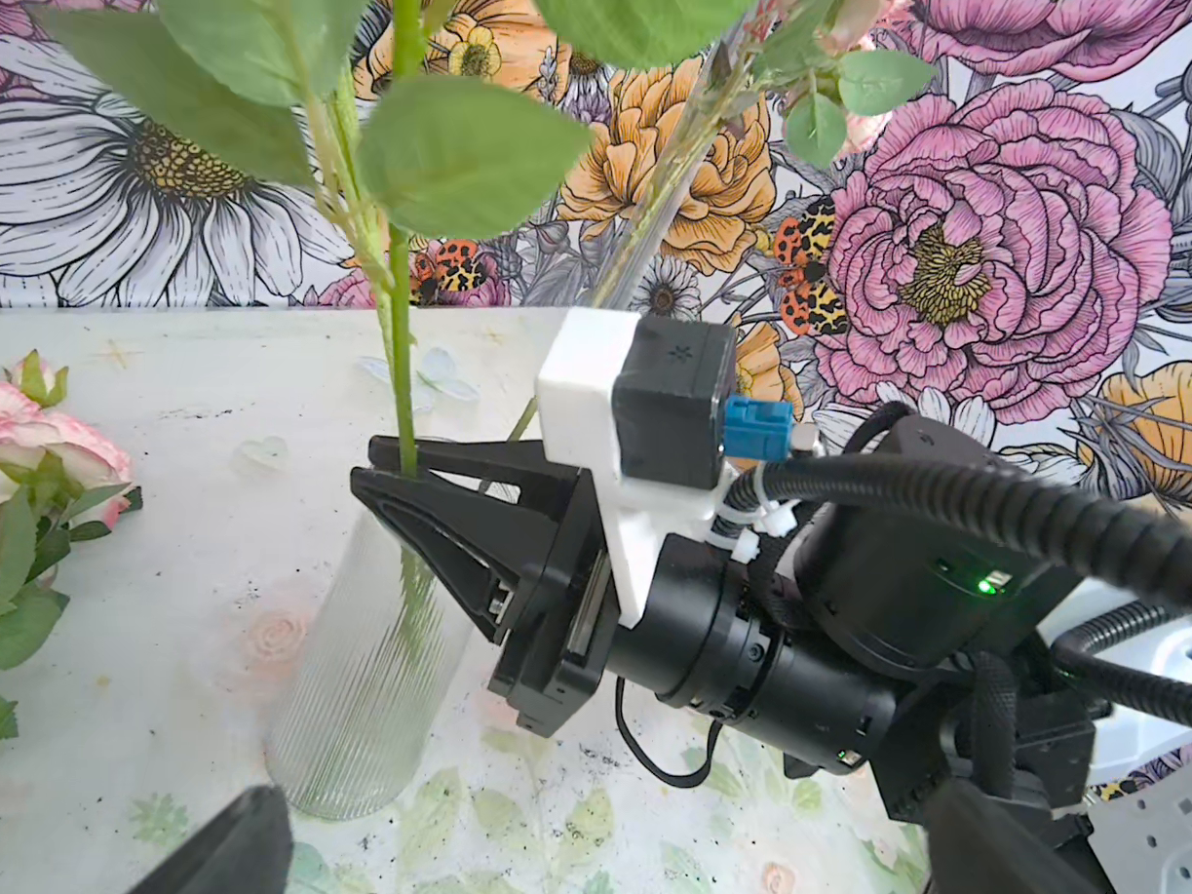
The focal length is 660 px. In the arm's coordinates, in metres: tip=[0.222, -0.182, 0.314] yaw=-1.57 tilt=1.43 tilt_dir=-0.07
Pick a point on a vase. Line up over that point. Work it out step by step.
Vase: pixel (358, 698)
Spot straight below the gripper: below the picture
Offset right in the picture ≈ -0.030 m
Offset up in the picture ≈ 0.153 m
Picture right, in the arm's axes = (cos(yaw), sin(yaw)) = (cos(-1.57), sin(-1.57)) = (0.001, -1.000)
Picture up, in the arm's axes = (-sin(yaw), cos(yaw)) = (1.000, 0.001)
Move = offset right × picture right + offset up × picture up = -0.030 × (0.001, -1.000) + 0.153 × (1.000, 0.001) = (0.153, 0.030) m
New position = tip + move = (0.222, -0.182) + (0.153, 0.030) = (0.375, -0.152) m
Length of the move = √(0.153² + 0.030²) = 0.156 m
Lined up to begin with (within 0.02 m)? 0.156 ≥ 0.02, so no
